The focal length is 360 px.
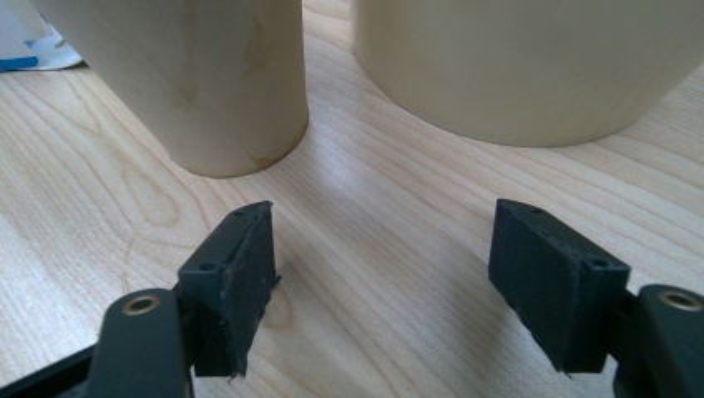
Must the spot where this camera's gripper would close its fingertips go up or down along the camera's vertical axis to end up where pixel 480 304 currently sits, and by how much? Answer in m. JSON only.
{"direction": "down", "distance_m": 0.023}

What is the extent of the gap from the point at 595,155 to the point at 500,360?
8.3 centimetres

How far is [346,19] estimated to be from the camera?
0.169 metres

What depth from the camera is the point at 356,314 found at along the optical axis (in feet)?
0.329

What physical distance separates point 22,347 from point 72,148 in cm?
6.9

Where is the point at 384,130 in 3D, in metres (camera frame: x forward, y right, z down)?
(0.134, 0.012, -0.025)

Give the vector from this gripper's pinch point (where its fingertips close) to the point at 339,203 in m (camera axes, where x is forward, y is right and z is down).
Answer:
(0.006, -0.013, -0.005)

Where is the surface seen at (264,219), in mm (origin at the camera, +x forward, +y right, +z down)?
(82, -20, 5)

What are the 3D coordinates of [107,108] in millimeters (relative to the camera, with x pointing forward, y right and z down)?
(140, -95, -35)

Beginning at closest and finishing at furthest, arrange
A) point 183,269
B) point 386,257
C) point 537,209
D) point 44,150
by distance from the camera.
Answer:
point 183,269
point 537,209
point 386,257
point 44,150

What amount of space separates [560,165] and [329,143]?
0.269 feet

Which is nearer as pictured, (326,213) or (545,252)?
(545,252)

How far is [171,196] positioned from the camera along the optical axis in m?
0.119

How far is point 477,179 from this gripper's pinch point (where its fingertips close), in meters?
0.038

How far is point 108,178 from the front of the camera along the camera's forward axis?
4.86 inches

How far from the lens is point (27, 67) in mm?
150

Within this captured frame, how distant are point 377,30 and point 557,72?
0.060 meters

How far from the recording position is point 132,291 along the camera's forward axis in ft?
0.340

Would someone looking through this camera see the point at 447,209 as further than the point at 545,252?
Yes

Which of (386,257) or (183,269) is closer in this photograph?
(183,269)

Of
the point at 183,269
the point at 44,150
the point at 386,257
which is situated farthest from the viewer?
the point at 44,150

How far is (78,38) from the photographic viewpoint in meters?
0.073

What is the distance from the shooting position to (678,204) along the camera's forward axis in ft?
0.387

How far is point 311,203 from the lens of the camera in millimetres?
118

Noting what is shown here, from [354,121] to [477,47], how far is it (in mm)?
50

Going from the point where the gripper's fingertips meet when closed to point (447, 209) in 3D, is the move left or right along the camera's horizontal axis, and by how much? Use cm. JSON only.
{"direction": "right", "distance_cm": 2.2}

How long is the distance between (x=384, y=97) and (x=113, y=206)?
0.104 m
